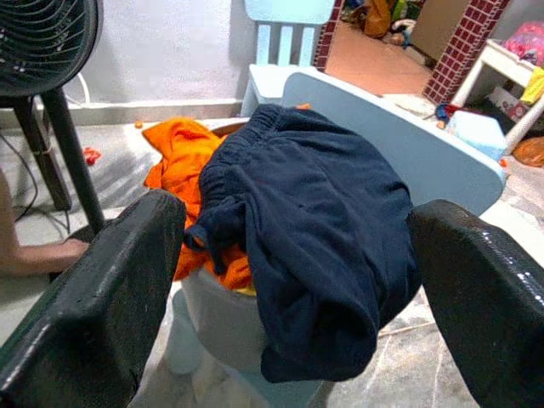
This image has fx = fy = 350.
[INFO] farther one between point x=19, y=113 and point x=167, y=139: Point x=19, y=113.
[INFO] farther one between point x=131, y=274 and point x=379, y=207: Point x=379, y=207.
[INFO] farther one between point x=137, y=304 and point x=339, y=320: Point x=339, y=320.
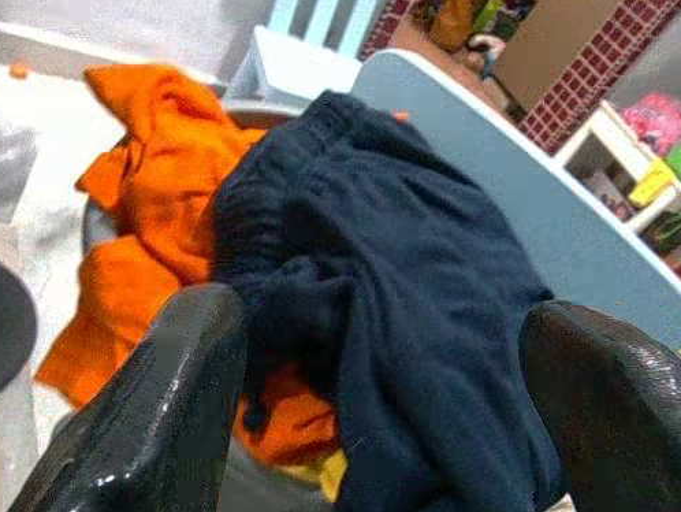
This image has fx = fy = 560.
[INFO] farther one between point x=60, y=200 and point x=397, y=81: Point x=60, y=200.
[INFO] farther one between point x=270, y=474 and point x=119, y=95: Point x=119, y=95.
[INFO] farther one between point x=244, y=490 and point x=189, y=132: Point x=189, y=132.
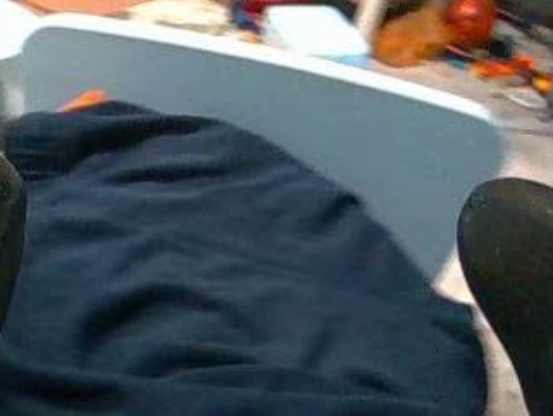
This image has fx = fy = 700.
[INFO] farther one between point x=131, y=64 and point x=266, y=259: Point x=131, y=64.
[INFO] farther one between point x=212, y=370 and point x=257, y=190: Point x=257, y=190.
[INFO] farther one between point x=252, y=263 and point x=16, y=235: Point x=252, y=263.
